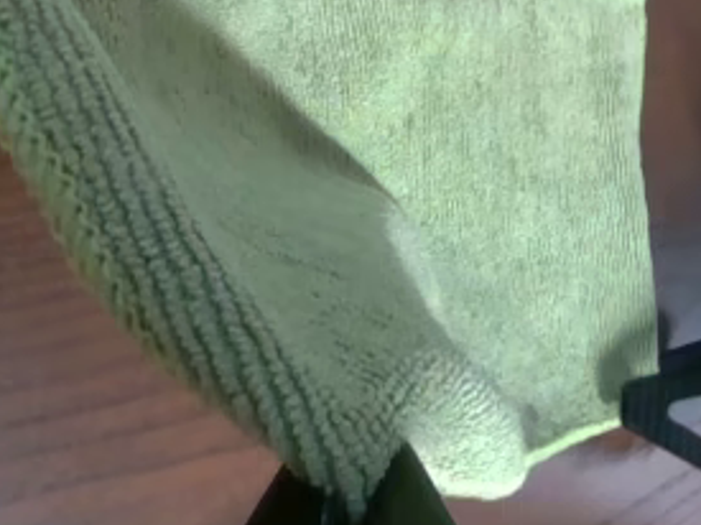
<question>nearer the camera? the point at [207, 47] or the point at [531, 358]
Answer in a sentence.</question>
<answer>That's the point at [207, 47].</answer>
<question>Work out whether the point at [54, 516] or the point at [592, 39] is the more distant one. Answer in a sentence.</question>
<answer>The farther one is the point at [592, 39].</answer>
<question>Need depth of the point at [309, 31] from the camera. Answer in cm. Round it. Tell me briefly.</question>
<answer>22 centimeters, roughly.</answer>
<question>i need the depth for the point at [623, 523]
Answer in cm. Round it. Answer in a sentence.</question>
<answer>The camera is 34 centimeters from the point at [623, 523].</answer>
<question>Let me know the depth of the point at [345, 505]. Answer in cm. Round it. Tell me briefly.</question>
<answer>About 8 centimeters.</answer>
